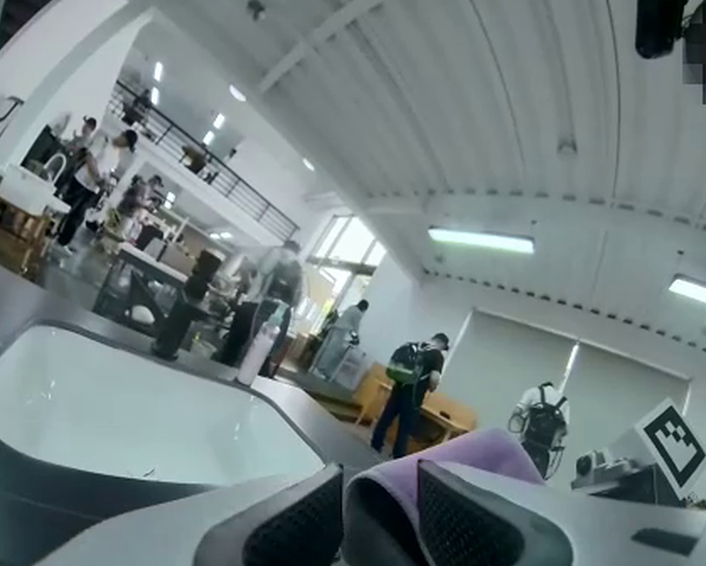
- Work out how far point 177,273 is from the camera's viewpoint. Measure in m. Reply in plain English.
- Roughly 2.23 m.
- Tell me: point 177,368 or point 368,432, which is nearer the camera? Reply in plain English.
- That's point 177,368.
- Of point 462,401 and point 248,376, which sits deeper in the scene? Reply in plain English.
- My answer is point 462,401.
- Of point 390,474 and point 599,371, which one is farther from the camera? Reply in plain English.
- Point 599,371 lies farther out.
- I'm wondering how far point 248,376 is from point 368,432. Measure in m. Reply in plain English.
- Just about 3.37 m.
